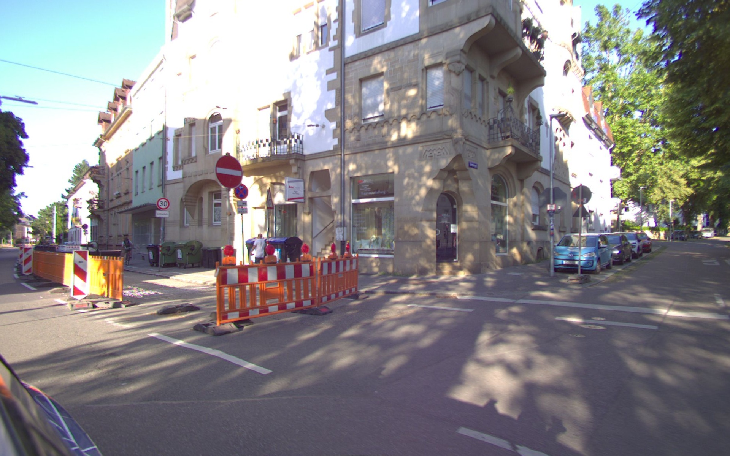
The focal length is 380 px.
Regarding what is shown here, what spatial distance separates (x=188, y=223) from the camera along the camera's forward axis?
23101mm

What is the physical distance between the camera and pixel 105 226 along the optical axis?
3927 cm

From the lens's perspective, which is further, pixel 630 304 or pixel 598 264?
pixel 598 264

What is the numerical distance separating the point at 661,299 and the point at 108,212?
45212 millimetres

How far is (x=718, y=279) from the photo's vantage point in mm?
11697

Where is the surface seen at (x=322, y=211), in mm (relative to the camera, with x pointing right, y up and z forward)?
(-1665, 663, 17421)

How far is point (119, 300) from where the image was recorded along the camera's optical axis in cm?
890

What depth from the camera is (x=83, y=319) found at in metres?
8.21

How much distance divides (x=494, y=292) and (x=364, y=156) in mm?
7187

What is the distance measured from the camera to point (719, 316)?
667cm

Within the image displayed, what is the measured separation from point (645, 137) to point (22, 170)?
62006 millimetres

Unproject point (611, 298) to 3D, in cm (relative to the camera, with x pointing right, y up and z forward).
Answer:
(593, -164, 891)

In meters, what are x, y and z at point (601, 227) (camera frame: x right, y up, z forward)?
(21.73, -0.02, 34.03)

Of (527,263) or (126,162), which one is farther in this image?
(126,162)

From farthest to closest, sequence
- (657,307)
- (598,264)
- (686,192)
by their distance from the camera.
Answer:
(686,192)
(598,264)
(657,307)

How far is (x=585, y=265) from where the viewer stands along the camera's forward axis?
44.5 feet

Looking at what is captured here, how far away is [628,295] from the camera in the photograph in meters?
9.45

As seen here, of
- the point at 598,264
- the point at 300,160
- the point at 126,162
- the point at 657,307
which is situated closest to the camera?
the point at 657,307

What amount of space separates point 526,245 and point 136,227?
1088 inches

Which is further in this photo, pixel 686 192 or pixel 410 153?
pixel 686 192

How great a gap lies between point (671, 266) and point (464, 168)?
11774 millimetres

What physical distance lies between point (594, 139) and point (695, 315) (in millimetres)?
29763

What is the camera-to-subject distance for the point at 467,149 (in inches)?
525
